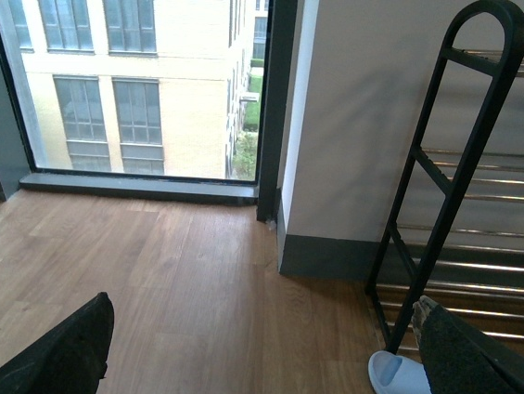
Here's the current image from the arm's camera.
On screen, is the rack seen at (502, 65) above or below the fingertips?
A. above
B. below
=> A
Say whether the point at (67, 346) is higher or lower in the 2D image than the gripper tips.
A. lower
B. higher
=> A
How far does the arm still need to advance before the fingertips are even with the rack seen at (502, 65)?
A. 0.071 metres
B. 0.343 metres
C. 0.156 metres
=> B
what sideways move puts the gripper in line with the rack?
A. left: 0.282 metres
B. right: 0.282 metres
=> B
